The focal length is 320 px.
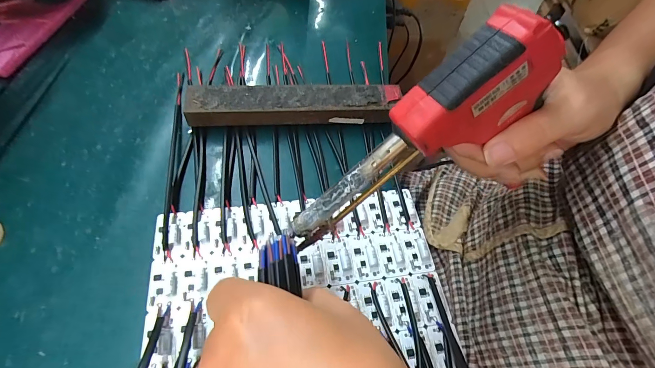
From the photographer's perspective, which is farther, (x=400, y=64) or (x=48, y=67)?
(x=400, y=64)

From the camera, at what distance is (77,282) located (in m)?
0.212

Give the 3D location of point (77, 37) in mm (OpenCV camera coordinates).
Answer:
(-269, -158, 346)

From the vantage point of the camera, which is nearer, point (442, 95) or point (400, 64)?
point (442, 95)

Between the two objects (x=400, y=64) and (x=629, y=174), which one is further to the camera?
(x=400, y=64)

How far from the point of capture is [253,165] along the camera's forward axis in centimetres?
26.6

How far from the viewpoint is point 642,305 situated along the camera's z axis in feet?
0.560

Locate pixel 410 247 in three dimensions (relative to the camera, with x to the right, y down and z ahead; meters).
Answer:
(0.062, 0.048, 0.241)

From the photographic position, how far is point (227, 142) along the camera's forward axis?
0.281 m

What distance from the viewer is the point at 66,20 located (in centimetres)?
35.2

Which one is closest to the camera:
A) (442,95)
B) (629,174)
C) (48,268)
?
(442,95)

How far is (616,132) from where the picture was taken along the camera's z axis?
203 mm

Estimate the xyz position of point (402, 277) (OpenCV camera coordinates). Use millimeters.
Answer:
(53, 67, 228)

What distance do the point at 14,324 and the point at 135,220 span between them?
8.8 centimetres

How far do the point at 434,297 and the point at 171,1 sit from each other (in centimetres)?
42.7

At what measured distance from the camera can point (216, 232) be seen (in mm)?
236

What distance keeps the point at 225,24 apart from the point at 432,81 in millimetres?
288

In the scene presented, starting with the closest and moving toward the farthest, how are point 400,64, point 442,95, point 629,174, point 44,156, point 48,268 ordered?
point 442,95, point 629,174, point 48,268, point 44,156, point 400,64

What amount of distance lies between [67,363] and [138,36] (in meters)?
0.312

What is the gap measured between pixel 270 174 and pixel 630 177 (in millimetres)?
235

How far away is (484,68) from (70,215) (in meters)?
0.288

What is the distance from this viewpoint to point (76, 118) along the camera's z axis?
283 millimetres

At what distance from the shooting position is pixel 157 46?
0.340m
